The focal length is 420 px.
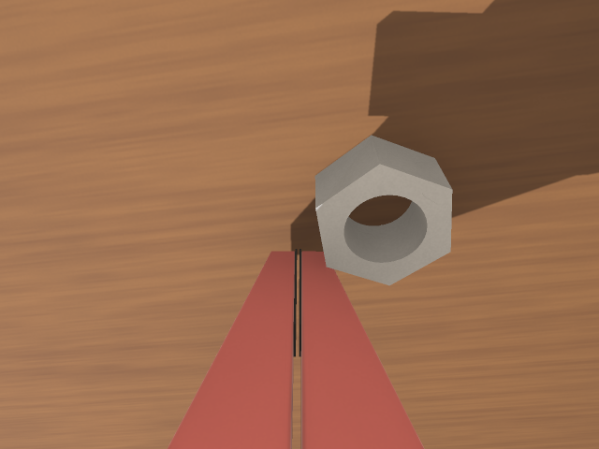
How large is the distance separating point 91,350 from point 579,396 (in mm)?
229

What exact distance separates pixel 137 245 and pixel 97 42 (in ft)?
0.232

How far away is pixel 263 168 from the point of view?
138 mm

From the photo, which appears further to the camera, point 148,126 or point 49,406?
point 49,406

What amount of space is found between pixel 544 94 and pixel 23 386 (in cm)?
25.3

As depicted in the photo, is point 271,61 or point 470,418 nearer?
point 271,61

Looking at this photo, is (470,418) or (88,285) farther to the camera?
(470,418)

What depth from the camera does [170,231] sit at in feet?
0.504

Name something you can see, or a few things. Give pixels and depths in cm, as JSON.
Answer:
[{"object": "nut", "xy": [393, 238], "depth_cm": 14.1}]

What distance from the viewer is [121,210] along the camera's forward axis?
5.86 inches

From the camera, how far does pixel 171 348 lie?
0.623ft

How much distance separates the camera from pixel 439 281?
0.164 m

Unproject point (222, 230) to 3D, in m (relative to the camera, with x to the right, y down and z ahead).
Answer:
(-0.028, 0.002, 0.153)

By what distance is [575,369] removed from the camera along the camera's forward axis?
191 mm

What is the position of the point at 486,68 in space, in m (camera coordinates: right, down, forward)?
(0.052, -0.044, 0.119)

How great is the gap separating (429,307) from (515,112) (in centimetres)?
8.2

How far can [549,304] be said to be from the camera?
169mm

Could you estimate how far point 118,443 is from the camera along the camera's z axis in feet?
0.776
